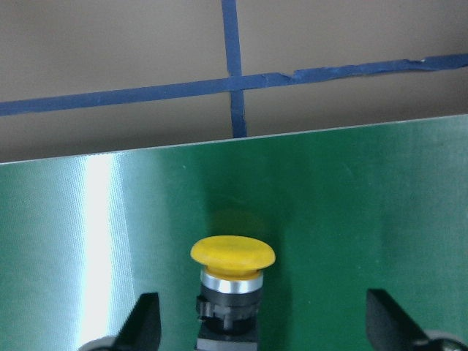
Lining up the fingers on the yellow button seen at x=232, y=267 means moving them 13 mm left and 16 mm up.
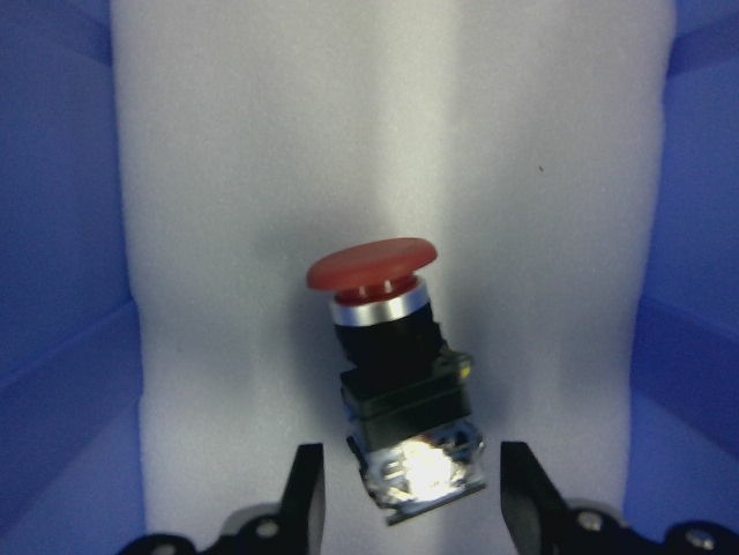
Lining up the fingers on the red button seen at x=387, y=348 means moving them 7 mm left and 37 mm up.
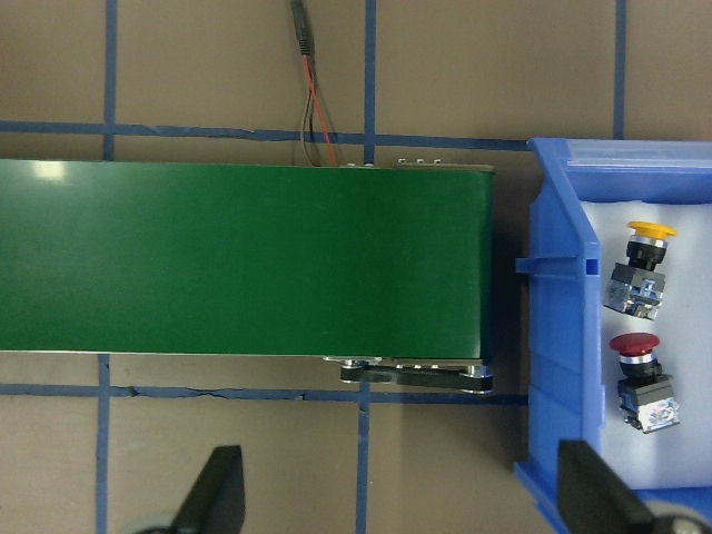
Lining up the fingers on the yellow button seen at x=649, y=265 means moving them 228 mm right and 29 mm up.
